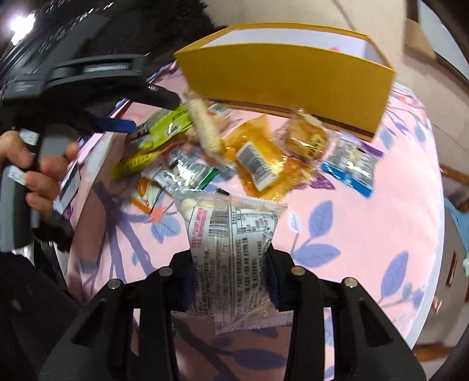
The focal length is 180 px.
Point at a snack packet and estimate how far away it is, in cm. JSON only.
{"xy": [267, 173], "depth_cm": 16.9}
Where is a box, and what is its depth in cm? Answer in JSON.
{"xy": [275, 68], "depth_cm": 17.9}
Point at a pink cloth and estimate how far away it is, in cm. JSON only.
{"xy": [113, 248], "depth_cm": 20.7}
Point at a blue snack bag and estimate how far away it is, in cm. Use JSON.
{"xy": [352, 161], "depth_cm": 17.2}
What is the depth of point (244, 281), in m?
0.09
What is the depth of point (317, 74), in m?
0.16
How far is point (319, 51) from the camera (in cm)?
13.1
